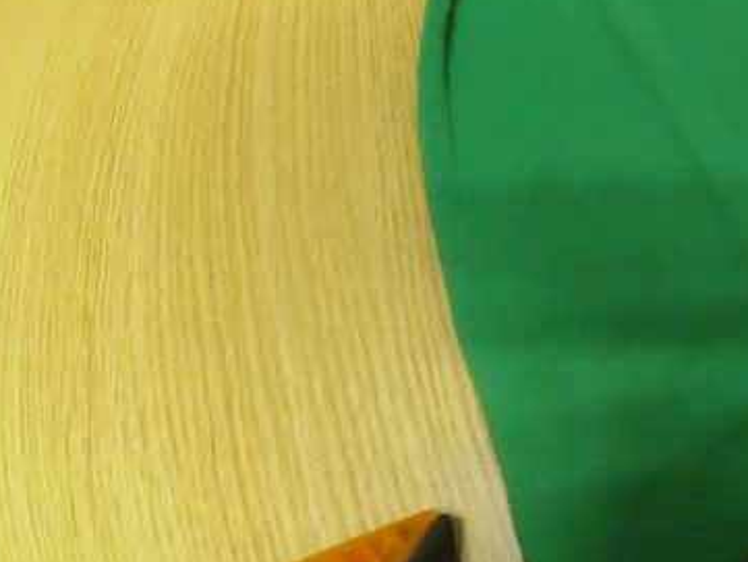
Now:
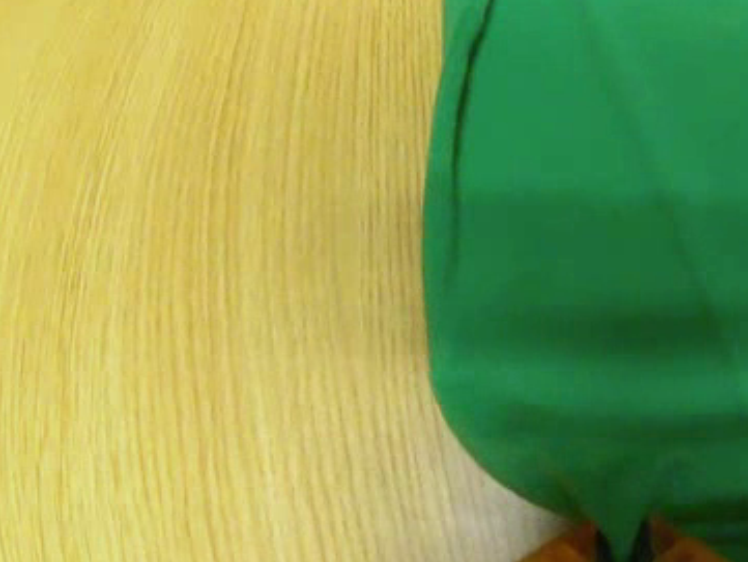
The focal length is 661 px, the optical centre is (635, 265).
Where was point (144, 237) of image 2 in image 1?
[160, 200]
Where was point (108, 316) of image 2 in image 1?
[129, 278]
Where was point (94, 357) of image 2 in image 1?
[116, 319]
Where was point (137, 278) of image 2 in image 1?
[156, 238]
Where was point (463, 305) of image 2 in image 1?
[478, 219]
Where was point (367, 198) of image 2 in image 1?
[376, 134]
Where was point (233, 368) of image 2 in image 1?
[254, 307]
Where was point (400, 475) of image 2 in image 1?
[428, 392]
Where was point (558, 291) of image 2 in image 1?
[571, 195]
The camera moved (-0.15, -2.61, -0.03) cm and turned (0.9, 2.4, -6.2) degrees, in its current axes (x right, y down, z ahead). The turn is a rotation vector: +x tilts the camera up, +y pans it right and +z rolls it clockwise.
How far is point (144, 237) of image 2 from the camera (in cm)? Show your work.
Match in image 1: (160, 200)
Lens distortion: too large to triangulate
Depth: about 15.8 cm
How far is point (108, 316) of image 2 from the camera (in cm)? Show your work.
Match in image 1: (129, 278)
Lens distortion: too large to triangulate
Depth: about 14.5 cm
